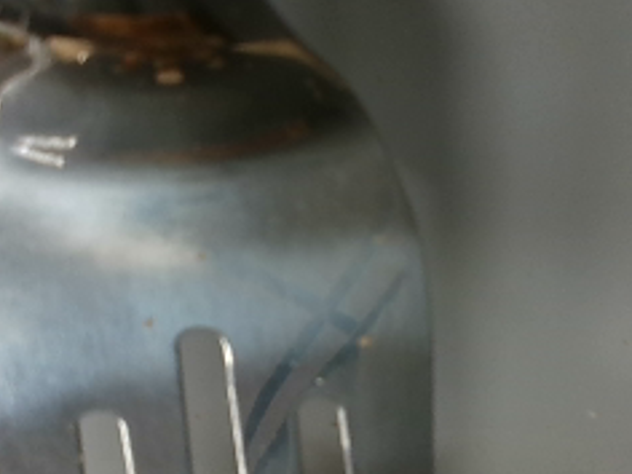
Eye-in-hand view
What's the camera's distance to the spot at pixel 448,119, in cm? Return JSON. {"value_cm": 11.2}
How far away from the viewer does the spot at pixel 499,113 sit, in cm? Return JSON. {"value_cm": 11.2}
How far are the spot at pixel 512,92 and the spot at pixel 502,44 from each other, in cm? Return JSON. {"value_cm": 0.7}
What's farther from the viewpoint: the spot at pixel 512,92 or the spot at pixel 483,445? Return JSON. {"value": "spot at pixel 483,445"}
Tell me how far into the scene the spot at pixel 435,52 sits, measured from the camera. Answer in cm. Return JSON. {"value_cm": 10.7}
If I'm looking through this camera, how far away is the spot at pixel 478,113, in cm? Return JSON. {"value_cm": 11.2}
